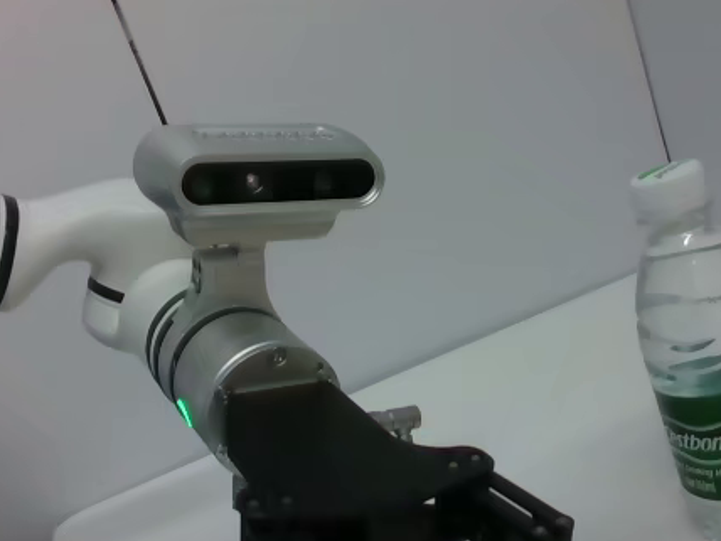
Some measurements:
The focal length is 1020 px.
Q: Range to the bottle at (718, 373)? Report lengths in centimetres.
A: 43.5
Q: What's the z-distance of point (292, 292) from the camera? Report lengths in centimetres.
A: 85.2
Q: So how far away from us is point (376, 22) in this picture? Report lengths in centimetres.
A: 82.7
